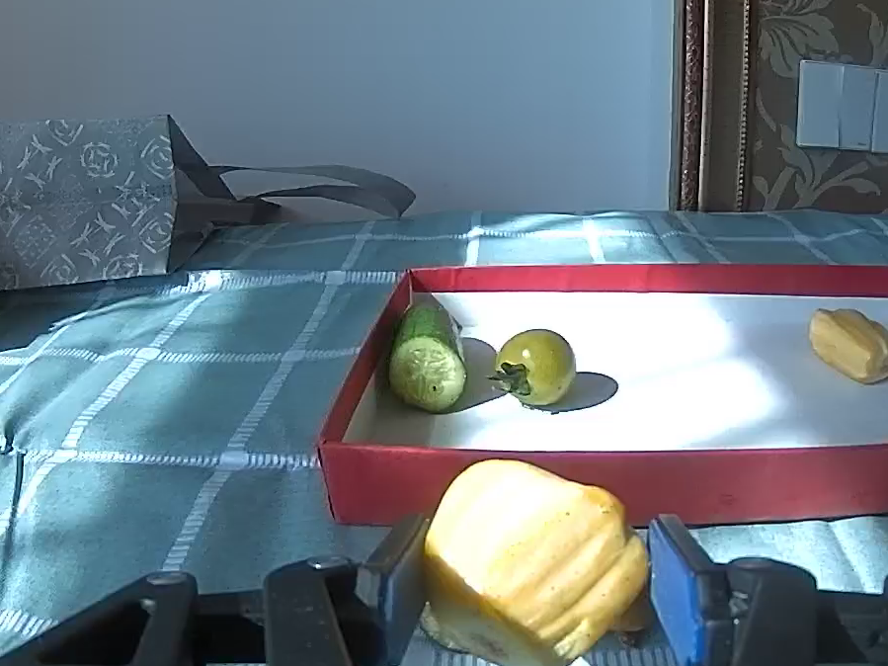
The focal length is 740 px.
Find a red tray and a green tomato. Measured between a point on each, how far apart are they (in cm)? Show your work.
Red tray: pixel (714, 489), depth ≈ 24.1 cm
Green tomato: pixel (538, 366), depth ≈ 31.0 cm
Difference across the image ≈ 7.2 cm
Depth difference = 31.0 - 24.1 = 6.9 cm
Straight-line distance = sqrt(difference across the image^2 + depth difference^2) = sqrt(7.2^2 + 6.9^2) = 10.0 cm
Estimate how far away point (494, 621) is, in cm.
12.7
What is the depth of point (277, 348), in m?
0.391
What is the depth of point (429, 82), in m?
0.709
